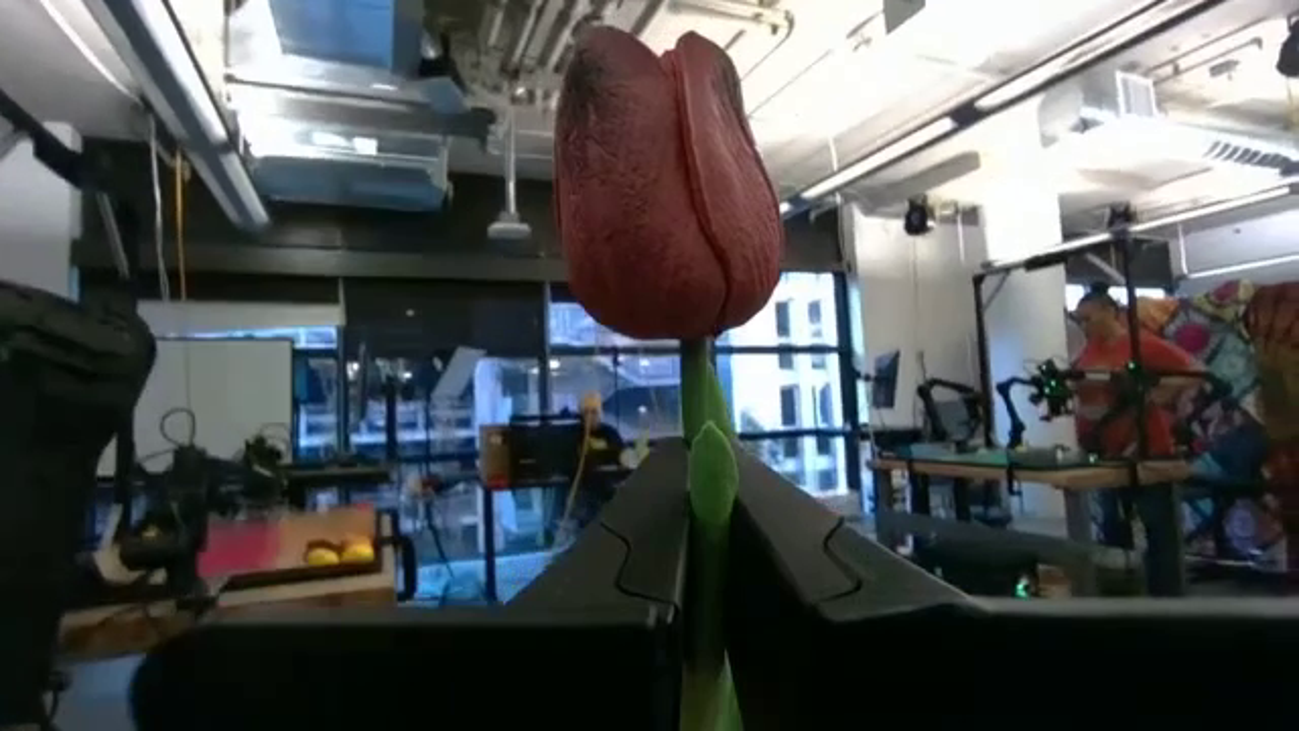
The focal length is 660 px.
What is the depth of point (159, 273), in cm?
401.0
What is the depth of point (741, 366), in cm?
507.0
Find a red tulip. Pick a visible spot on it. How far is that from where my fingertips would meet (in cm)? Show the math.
Where the fingertips would meet: pixel (708, 468), depth ~ 10.9 cm
Red tulip: pixel (664, 193), depth ~ 9.6 cm
Forward = object depth - fingertip depth = 9.6 - 10.9 = -1.3 cm
Right of the fingertips ~ -0.8 cm
Down from the fingertips ~ -4.2 cm
Distance = sqrt(forward**2 + right**2 + down**2) = sqrt((-1.3)**2 + (-0.8)**2 + (-4.2)**2) = 4.5 cm
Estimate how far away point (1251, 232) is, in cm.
461.9
